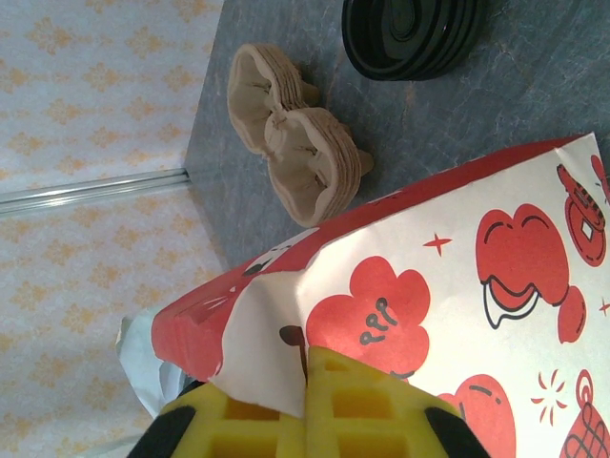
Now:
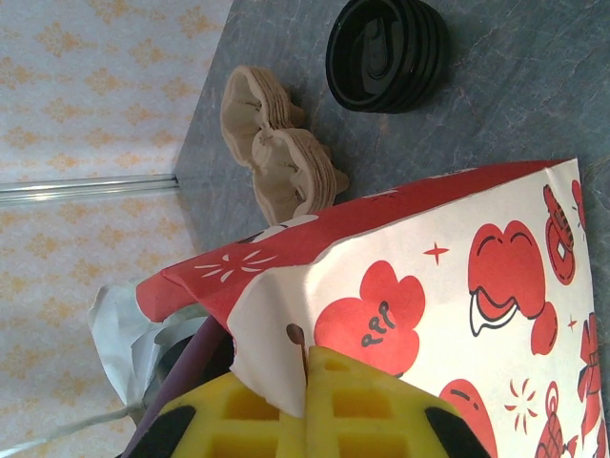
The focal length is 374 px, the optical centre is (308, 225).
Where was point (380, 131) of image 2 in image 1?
[406, 102]
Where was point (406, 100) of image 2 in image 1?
[439, 63]
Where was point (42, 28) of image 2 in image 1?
[32, 24]
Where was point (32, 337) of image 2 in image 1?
[58, 345]
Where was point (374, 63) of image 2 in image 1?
[398, 23]
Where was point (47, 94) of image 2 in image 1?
[46, 96]
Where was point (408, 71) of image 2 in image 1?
[442, 26]
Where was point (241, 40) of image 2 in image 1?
[242, 18]
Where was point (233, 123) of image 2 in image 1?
[241, 108]
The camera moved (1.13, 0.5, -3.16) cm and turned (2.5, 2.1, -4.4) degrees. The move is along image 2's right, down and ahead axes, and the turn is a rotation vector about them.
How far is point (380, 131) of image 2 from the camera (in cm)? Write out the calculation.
Same point in image 1: (406, 102)
Lens distortion: small
Corrected for the turn = (406, 102) rotated by (-2.5, -2.1, 4.4) degrees = (399, 128)
Disparity in x = 399 − 380 = 19 px
Pixels from centre = 399 − 308 = 91 px
Depth = (focal length × move right − pixels from centre × move ahead) / disparity = (374 × 1.13 − 91 × (-3.16)) / 19 = (422.62 − (-287.56)) / 19 = 710.18 / 19 = 37.4 cm
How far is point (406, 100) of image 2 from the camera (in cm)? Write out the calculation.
Same point in image 1: (439, 63)
Lens distortion: small
Corrected for the turn = (439, 63) rotated by (-2.5, -2.1, 4.4) degrees = (433, 94)
Disparity in x = 433 − 406 = 27 px
Pixels from centre = 433 − 308 = 125 px
Depth = (focal length × move right − pixels from centre × move ahead) / disparity = (374 × 1.13 − 125 × (-3.16)) / 27 = (422.62 − (-395)) / 27 = 817.62 / 27 = 30.3 cm
